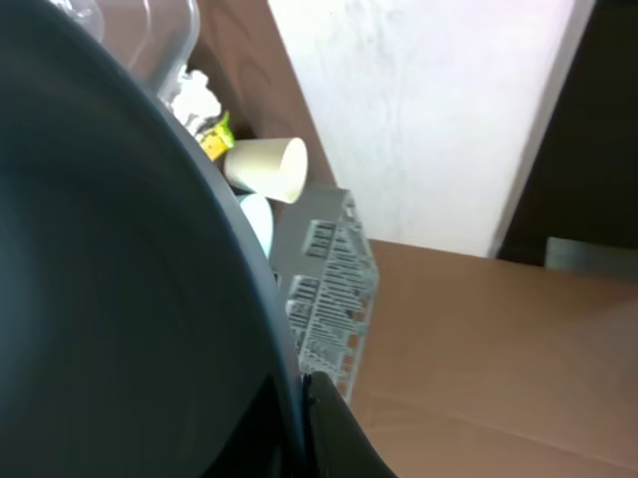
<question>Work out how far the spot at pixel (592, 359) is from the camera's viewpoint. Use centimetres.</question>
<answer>107.0 cm from the camera.</answer>
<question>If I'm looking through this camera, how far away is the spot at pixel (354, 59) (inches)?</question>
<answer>About 24.6 in from the camera.</answer>
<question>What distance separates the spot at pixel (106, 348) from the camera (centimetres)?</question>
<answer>Approximately 12.9 cm.</answer>
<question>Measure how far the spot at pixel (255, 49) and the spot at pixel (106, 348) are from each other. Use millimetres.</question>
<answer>Roughly 502 mm in a straight line.</answer>
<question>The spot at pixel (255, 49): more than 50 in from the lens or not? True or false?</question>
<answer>False</answer>
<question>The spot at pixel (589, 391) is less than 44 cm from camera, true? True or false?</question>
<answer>False</answer>
